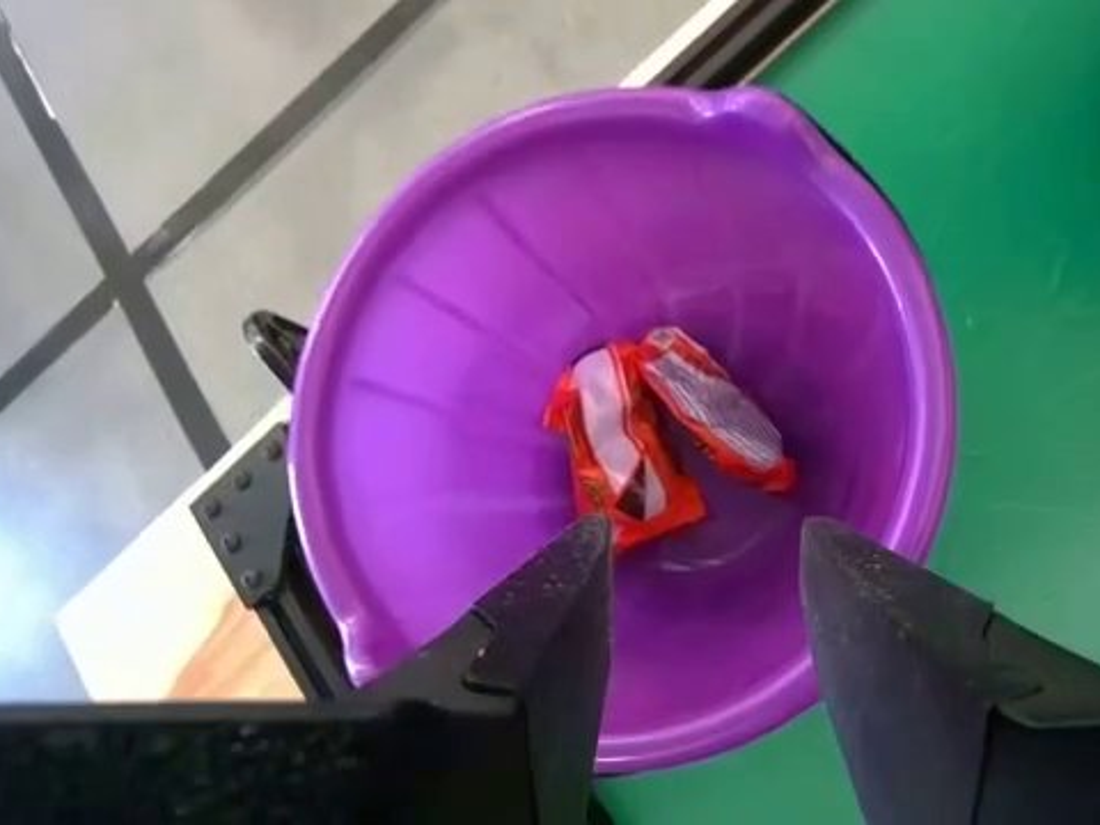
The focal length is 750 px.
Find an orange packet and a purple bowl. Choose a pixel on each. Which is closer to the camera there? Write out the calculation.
Orange packet: pixel (631, 484), depth: about 27.9 cm
Purple bowl: pixel (638, 209), depth: about 22.7 cm
Comparison: 22.7 < 27.9
Closer to the camera: purple bowl
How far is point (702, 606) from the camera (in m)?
0.269
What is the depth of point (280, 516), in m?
0.329
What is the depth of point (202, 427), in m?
1.417
